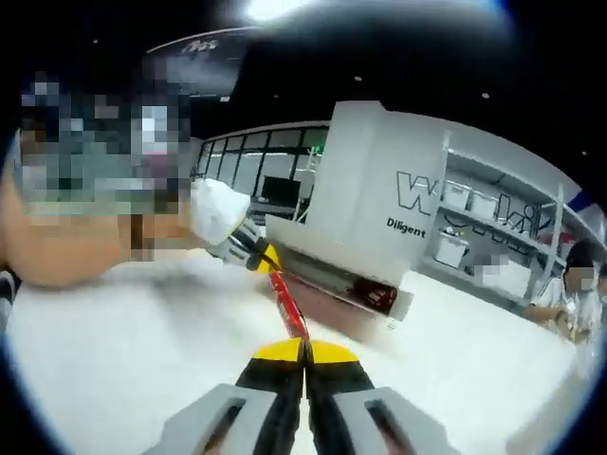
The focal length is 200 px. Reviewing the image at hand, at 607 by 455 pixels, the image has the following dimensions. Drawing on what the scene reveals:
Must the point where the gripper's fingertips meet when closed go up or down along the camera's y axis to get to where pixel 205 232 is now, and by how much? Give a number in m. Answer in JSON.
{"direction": "up", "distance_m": 0.069}

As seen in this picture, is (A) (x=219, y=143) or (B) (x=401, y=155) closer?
(B) (x=401, y=155)

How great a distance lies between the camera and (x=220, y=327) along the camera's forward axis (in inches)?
8.85

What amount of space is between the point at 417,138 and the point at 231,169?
4.535m

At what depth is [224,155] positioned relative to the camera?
5.115 m

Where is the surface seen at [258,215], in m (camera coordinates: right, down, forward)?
(-0.564, -0.358, 2.351)

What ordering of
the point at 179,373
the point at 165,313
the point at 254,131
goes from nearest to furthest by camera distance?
the point at 179,373 → the point at 165,313 → the point at 254,131

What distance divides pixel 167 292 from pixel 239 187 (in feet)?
16.213

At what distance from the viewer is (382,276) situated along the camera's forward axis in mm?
261

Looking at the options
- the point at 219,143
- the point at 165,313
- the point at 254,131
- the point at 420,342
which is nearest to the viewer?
the point at 165,313

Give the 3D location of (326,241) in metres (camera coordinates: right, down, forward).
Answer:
(0.031, -0.006, 0.292)

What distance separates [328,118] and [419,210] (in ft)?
7.864

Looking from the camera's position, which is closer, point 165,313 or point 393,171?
point 165,313

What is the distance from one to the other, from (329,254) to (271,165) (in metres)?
4.297

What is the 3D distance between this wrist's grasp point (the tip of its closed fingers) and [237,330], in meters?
0.153

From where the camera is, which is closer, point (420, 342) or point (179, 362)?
point (179, 362)

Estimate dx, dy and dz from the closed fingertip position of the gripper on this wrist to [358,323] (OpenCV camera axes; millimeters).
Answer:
(81, 80, 190)

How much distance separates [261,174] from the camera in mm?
4314

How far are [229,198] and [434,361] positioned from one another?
0.374 metres

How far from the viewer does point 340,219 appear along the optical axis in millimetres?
2566

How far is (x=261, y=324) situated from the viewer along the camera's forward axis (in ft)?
0.844

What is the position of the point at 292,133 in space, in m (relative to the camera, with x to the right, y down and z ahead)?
(-0.271, -2.393, 3.784)

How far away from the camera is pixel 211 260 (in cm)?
41.9

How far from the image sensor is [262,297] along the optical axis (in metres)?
0.330

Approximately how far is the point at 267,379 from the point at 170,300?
0.831 feet

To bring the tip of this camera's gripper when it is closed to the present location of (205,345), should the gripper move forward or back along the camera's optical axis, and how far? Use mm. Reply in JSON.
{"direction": "forward", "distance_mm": 59}

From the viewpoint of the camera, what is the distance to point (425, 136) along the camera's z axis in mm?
1994
